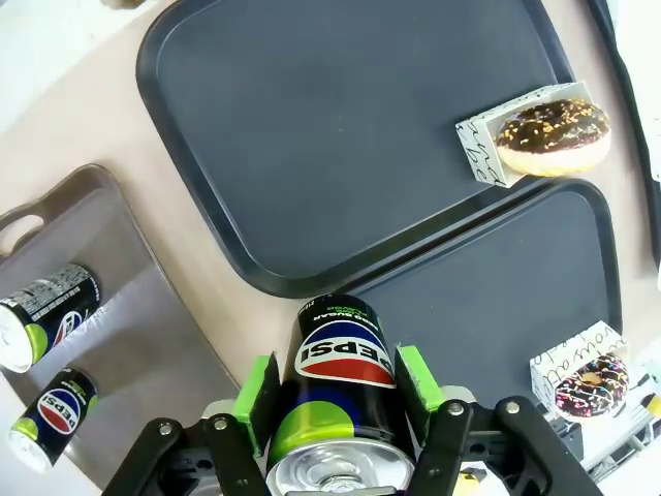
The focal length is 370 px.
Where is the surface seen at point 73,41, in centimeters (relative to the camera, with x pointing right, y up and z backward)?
(-22.5, 18.5, -23.5)

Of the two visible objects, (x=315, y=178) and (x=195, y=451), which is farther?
(x=315, y=178)

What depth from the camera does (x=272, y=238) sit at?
29.5 centimetres

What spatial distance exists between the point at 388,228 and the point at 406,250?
0.079 ft

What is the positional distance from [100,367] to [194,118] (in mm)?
261

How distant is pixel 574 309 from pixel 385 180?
0.825 feet

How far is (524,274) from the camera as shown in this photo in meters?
0.320

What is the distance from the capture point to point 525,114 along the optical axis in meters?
0.235

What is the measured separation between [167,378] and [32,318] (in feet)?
0.523

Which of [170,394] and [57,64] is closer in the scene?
[57,64]

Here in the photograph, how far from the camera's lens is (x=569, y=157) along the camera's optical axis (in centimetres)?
20.0

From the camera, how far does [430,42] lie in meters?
0.257

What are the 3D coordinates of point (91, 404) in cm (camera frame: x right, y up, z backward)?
(-24.5, -15.6, -30.7)

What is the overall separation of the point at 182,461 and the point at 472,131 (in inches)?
10.39

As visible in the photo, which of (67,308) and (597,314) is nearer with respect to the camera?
(67,308)

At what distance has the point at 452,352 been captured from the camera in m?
0.338

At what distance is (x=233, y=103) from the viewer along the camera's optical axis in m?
0.263

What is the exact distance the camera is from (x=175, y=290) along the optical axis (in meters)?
0.303

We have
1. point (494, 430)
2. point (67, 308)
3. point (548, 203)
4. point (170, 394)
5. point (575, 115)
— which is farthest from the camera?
point (170, 394)

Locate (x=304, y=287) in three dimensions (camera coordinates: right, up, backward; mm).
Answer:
(-21, -29, -305)

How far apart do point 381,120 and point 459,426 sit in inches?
9.33

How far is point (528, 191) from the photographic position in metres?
0.296

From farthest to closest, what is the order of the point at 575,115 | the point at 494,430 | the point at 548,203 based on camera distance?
the point at 548,203 > the point at 575,115 > the point at 494,430
